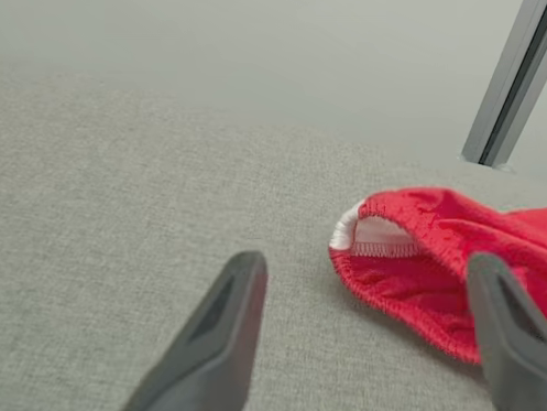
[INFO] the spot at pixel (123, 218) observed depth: 10.7 inches.
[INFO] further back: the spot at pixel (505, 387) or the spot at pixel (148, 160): The spot at pixel (148, 160).
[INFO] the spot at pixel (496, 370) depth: 3.1 inches.
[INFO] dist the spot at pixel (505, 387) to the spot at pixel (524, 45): 26.2 inches.
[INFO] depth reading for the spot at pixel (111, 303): 8.9 inches.
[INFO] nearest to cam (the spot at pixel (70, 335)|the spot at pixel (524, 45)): The spot at pixel (70, 335).
